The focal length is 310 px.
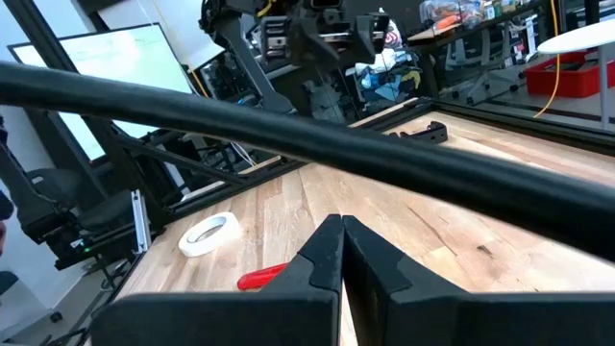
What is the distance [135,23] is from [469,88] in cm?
347.4

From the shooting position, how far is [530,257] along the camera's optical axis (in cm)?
28.3

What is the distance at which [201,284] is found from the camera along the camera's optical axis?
1.488 feet

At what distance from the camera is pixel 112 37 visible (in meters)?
2.594

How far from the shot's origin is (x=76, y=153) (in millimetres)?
2264

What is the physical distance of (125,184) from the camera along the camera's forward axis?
2.351ft

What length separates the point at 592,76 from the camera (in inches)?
88.16

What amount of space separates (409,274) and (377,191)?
44.9 centimetres

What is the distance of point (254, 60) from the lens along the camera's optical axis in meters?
0.698

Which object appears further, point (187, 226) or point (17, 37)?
point (17, 37)

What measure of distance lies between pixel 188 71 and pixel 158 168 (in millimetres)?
2797

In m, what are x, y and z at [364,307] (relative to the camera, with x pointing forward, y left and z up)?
(0.075, -0.012, -0.032)

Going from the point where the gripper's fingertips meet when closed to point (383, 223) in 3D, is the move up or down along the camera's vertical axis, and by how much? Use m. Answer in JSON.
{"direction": "down", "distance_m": 0.048}

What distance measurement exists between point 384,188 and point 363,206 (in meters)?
0.050

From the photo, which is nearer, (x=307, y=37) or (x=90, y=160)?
(x=307, y=37)

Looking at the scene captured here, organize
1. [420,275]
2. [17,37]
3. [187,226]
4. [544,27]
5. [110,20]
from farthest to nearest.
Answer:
1. [544,27]
2. [110,20]
3. [17,37]
4. [187,226]
5. [420,275]

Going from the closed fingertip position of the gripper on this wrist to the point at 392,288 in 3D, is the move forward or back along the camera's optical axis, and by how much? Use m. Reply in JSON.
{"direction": "back", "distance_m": 0.050}

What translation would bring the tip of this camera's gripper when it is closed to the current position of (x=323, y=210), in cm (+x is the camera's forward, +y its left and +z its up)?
(40.5, -0.6, -4.2)

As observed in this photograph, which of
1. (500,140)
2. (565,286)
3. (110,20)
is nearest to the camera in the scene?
(565,286)

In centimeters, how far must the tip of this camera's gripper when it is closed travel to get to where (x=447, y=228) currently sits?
29.6

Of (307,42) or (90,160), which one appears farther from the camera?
(90,160)

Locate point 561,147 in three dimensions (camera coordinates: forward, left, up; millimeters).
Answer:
(419, -338, 36)

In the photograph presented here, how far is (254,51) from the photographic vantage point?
70.3 centimetres

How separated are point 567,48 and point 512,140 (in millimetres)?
1184

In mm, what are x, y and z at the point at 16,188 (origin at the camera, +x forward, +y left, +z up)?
(692, 666, -33)

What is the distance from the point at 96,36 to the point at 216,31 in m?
2.518

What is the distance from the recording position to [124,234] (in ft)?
2.500
